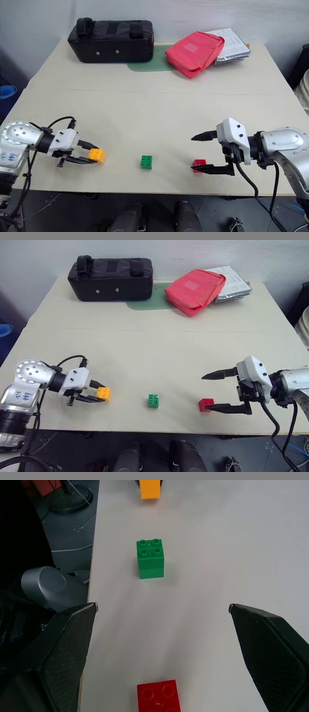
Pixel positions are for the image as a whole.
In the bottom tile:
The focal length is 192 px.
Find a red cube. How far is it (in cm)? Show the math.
Location: (159, 696)
Edge pixels: (137, 699), (177, 695)
Apparent span = sqrt((177 - 137)^2 + (699 - 695)^2) = 40 px
Physical span ≈ 2.8 cm
Distance = focal length * physical span / apparent span = 192 * 2.8 / 40 = 13.4 cm
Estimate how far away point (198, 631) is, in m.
0.196
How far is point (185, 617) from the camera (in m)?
0.206
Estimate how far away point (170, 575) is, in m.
0.237
